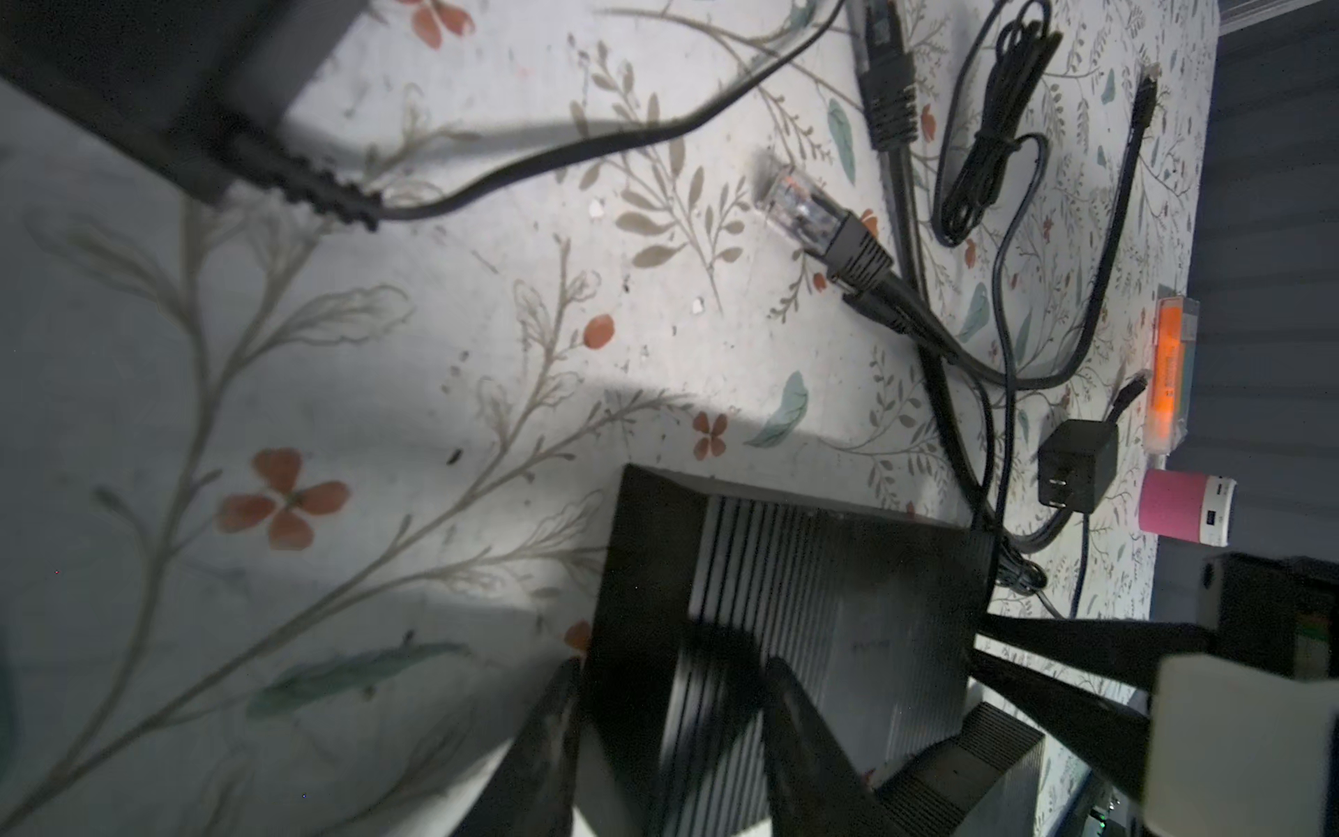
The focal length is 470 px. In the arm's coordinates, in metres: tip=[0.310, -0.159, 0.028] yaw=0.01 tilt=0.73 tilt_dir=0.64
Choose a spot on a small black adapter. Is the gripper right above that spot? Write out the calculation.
Small black adapter: at (1076, 455)
Going straight down, the gripper lands at: (666, 690)
Gap right in the image ~ 0.282 m
Gap up in the image ~ 0.021 m
Image right, in the arm's axes = (cos(yaw), sin(yaw)) = (cos(0.01), sin(0.01)) = (1.000, 0.010)
Image up, in the arm's axes = (-sin(yaw), cos(yaw)) = (-0.010, 1.000)
Move = gap right * image right + gap up * image up = 0.282 * (1.000, 0.010) + 0.021 * (-0.010, 1.000) = (0.282, 0.024) m
New position = tip + move = (0.310, -0.159) + (0.282, 0.024) = (0.592, -0.135) m
Length of the move = sqrt(0.282**2 + 0.024**2) = 0.283 m
Lined up (within 0.02 m)? 0.283 >= 0.02, so no
